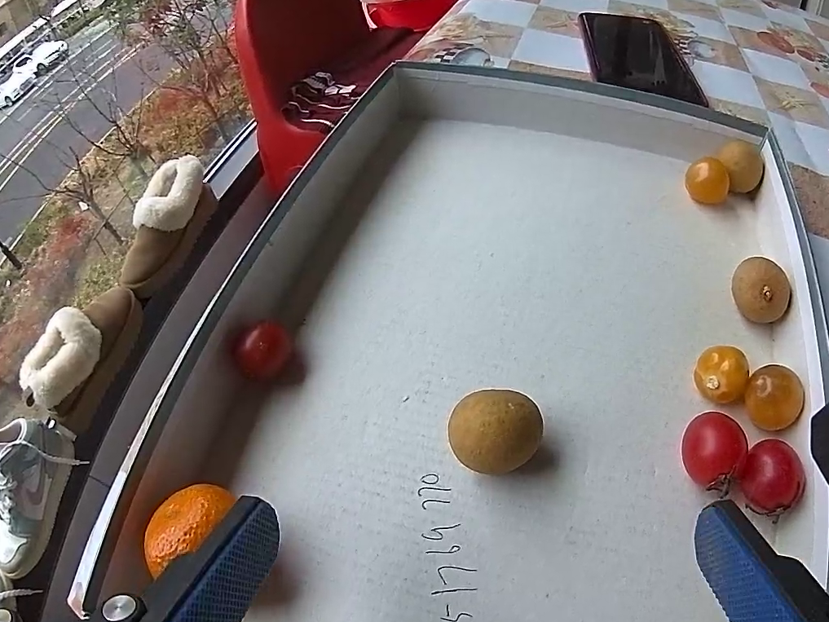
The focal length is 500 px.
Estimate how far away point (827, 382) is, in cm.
14.1
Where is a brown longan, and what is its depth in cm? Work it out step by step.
Pixel: (494, 432)
Endpoints: (447, 432), (543, 432)
Size in pixels = 543 − 447 = 96 px
True size ≈ 2.8 cm
Depth = focal length × true size / size in pixels = 500 × 2.8 / 96 = 14.6 cm
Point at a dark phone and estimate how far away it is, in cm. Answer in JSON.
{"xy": [641, 56], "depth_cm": 30.9}
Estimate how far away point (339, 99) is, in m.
0.746
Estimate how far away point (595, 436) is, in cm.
16.4
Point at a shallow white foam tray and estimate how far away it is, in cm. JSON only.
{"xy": [396, 81], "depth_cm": 24.7}
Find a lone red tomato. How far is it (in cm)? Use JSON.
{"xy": [262, 350], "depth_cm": 16.5}
